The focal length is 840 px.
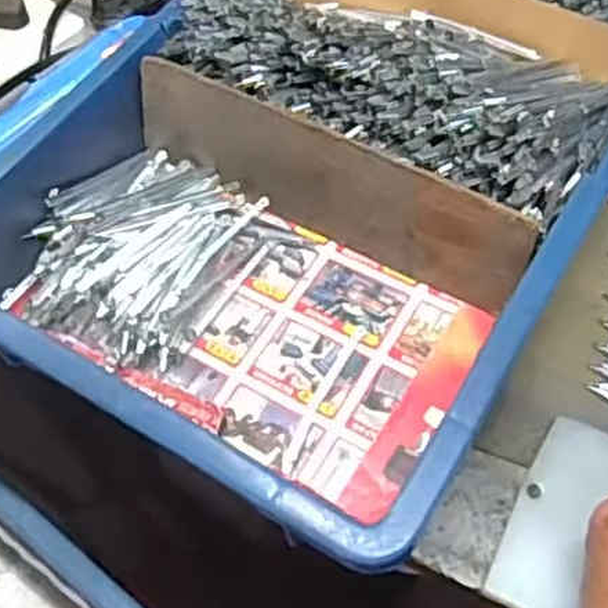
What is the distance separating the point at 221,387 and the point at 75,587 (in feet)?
0.517

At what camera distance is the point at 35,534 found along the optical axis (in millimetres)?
524

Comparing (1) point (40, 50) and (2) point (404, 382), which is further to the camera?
(1) point (40, 50)

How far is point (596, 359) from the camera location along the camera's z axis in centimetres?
44.9

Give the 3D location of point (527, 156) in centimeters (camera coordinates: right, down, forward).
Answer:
(11.8, -7.8, 43.3)

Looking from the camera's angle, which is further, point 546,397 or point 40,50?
point 40,50

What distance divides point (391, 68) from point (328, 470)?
0.708 feet

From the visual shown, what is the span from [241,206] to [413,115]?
0.120m

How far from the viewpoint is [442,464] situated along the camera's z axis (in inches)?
13.64

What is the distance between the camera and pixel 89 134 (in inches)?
19.31

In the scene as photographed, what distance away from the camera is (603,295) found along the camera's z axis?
469 millimetres

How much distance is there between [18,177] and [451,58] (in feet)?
0.814

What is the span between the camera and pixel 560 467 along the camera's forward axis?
0.411 m

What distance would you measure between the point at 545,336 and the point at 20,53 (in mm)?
396

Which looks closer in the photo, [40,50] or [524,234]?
[524,234]

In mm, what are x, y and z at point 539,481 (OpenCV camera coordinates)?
(112, 82, 410)

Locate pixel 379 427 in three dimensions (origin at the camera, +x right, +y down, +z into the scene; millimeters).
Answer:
(38, 60, 432)

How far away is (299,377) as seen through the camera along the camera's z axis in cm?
45.1

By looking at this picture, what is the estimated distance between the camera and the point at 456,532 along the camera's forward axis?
40.8 centimetres

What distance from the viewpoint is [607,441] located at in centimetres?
41.5

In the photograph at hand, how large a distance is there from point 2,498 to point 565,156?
1.275ft
